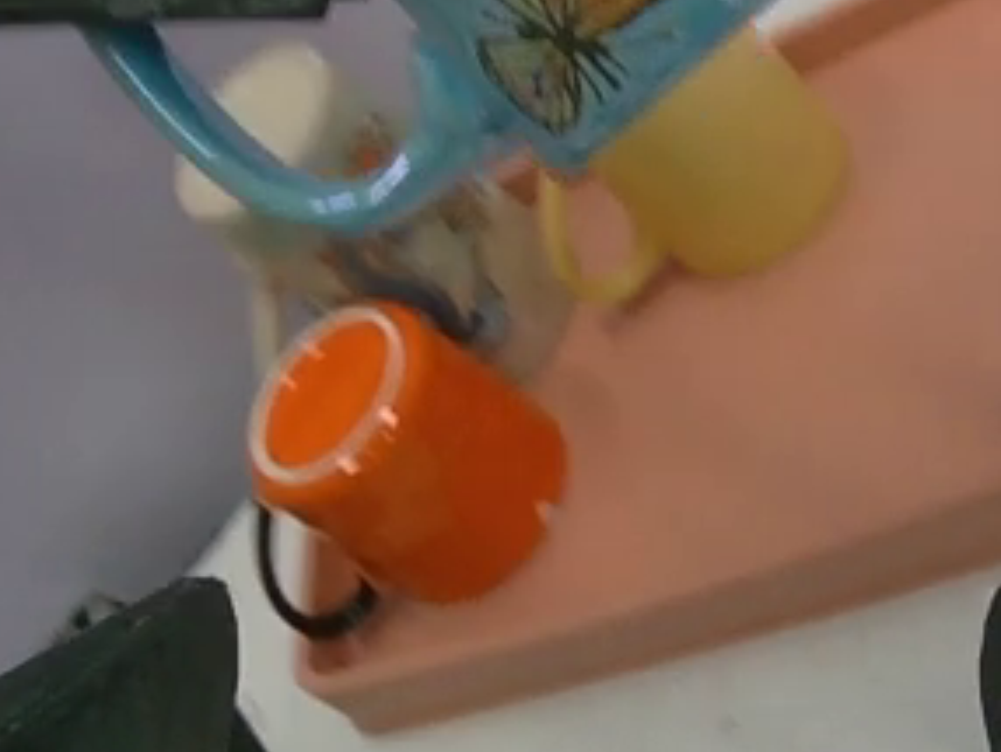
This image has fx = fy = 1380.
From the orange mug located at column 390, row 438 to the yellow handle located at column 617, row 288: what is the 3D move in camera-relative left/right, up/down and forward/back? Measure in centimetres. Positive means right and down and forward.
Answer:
(7.5, -5.8, 7.1)
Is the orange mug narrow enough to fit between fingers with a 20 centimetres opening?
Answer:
Yes.
